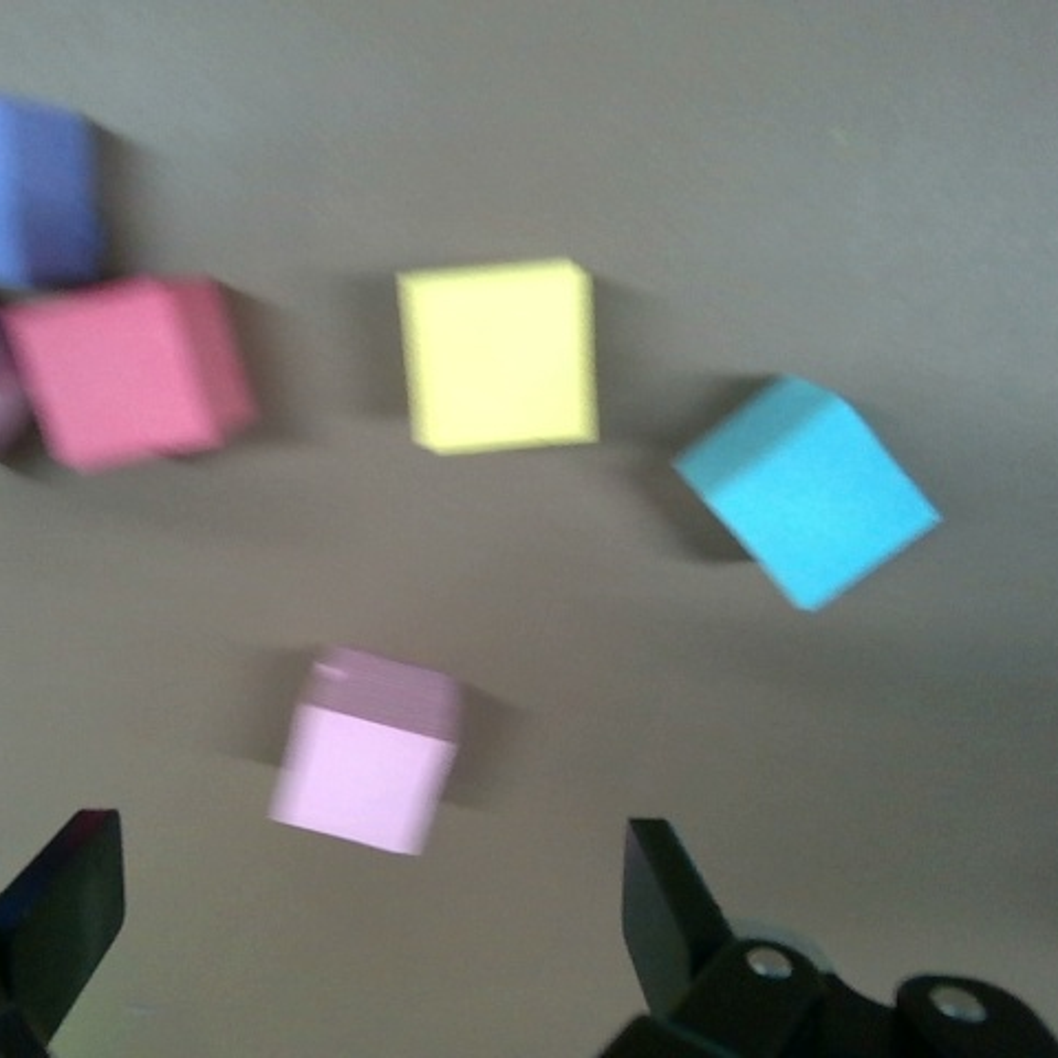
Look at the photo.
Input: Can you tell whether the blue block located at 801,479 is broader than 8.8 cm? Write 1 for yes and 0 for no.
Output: 0
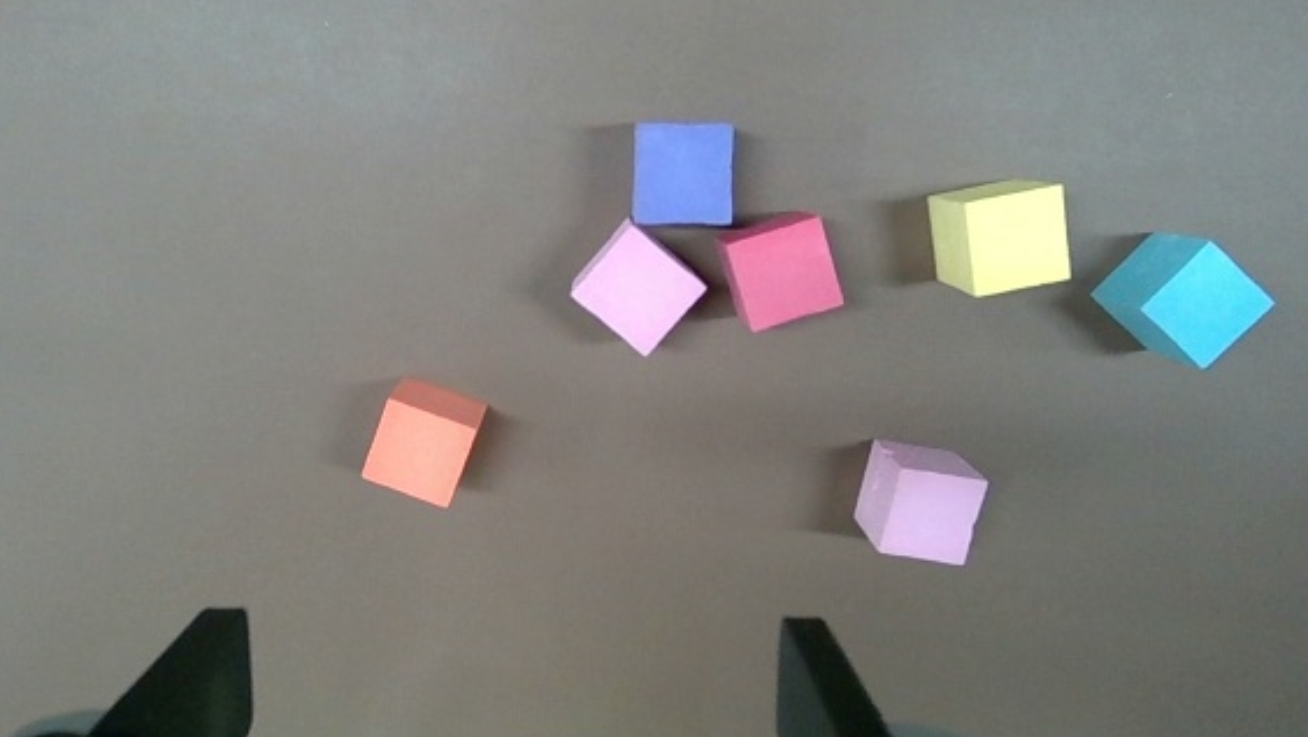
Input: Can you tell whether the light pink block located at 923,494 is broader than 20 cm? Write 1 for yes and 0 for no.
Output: 0
